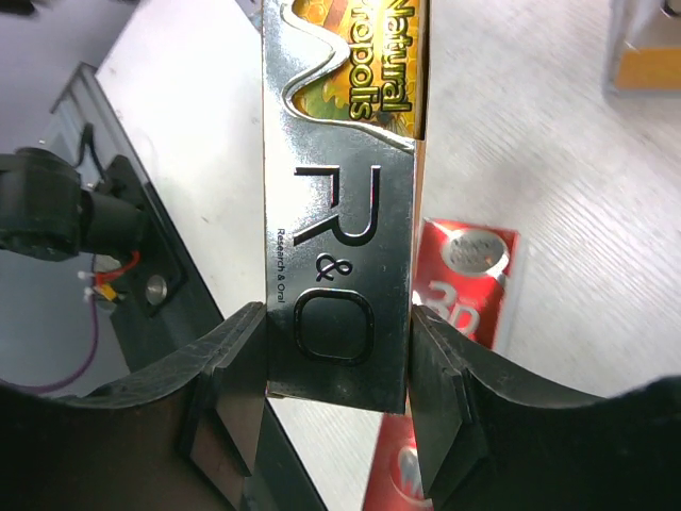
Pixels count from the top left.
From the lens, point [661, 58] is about 7.7in away.
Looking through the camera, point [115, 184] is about 19.0in away.
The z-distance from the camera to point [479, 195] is 10.9in.
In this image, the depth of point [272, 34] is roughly 4.7in.
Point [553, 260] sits 9.8in from the camera.
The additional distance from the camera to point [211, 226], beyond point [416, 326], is 11.1in.
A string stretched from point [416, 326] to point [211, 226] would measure 12.6in.
